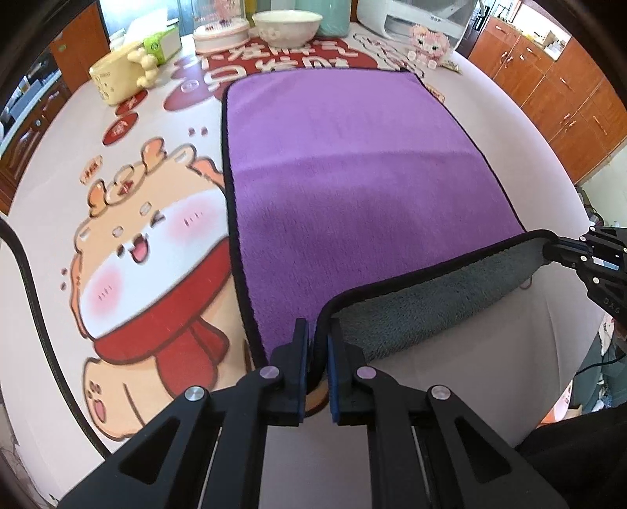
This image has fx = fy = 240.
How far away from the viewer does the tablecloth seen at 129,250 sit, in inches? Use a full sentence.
The camera sees the tablecloth seen at 129,250 at a depth of 5.8in.

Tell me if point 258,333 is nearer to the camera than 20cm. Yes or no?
Yes.

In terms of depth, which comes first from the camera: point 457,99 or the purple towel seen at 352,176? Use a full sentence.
For point 457,99 versus the purple towel seen at 352,176, closer to the camera is the purple towel seen at 352,176.

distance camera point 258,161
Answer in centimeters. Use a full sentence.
Measured from the camera, point 258,161 is 17.7cm away.

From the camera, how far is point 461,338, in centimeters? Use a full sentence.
Relative to the camera, point 461,338 sits at a depth of 15.1cm.

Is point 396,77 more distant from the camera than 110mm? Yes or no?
Yes.

